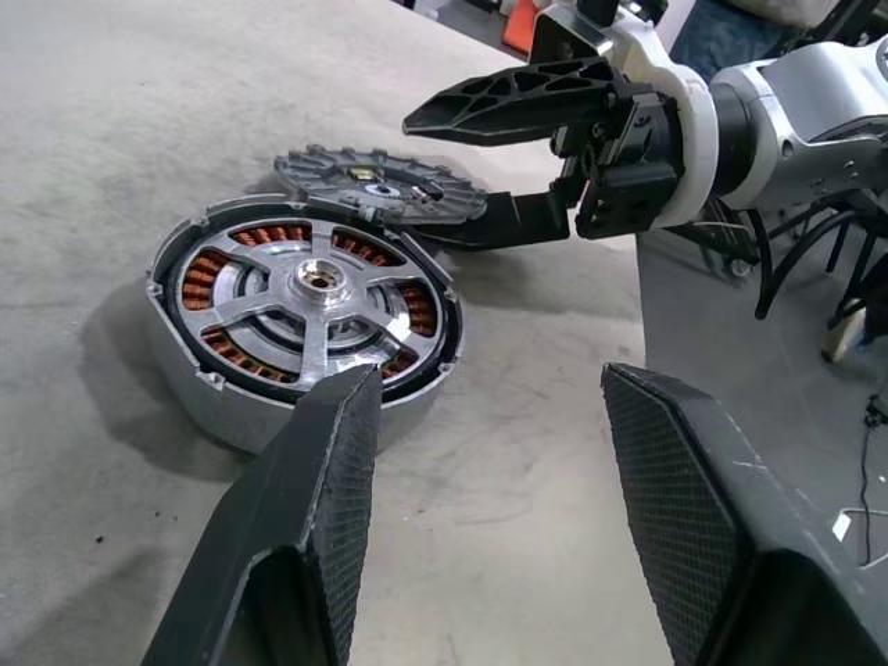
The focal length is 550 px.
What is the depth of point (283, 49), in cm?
33.3
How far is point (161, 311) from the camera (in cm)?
13.0
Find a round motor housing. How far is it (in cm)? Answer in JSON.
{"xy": [279, 292], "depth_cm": 15.1}
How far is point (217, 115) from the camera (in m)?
0.255
